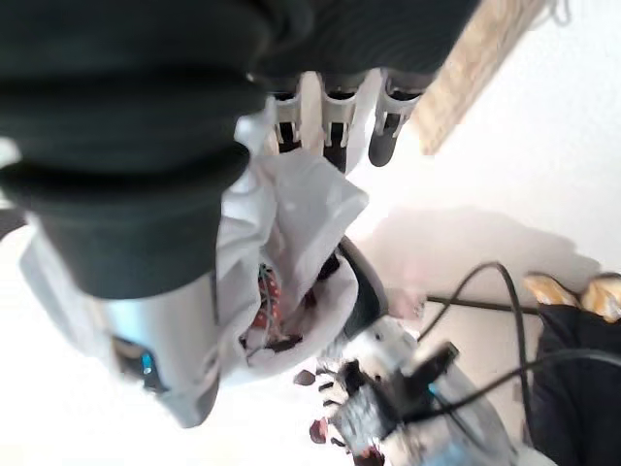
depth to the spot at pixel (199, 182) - 5.9 cm.
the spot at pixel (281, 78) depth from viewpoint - 9.9 cm.
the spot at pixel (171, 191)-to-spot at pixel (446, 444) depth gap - 19.2 cm.
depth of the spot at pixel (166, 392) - 8.1 cm.
